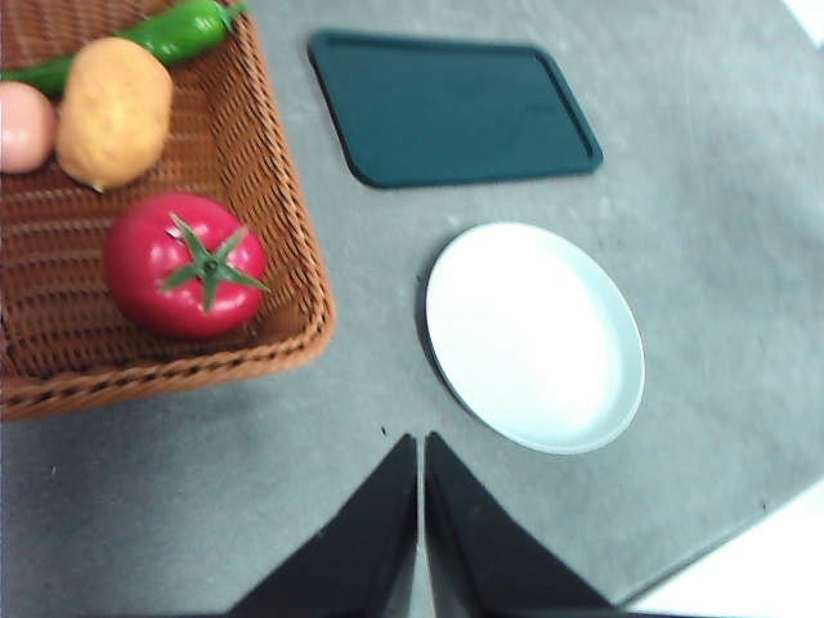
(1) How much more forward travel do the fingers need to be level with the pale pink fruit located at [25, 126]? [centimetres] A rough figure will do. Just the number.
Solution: 24
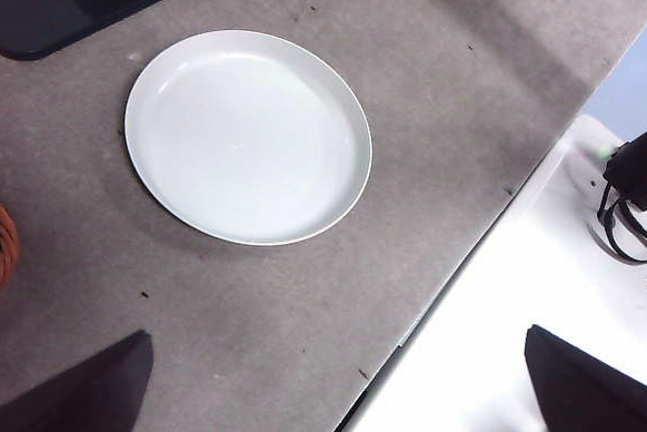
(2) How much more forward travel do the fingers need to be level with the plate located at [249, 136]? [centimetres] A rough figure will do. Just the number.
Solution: 29
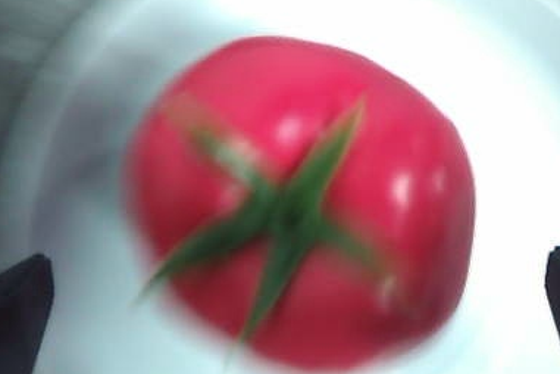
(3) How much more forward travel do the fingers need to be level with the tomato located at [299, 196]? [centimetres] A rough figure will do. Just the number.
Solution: 2
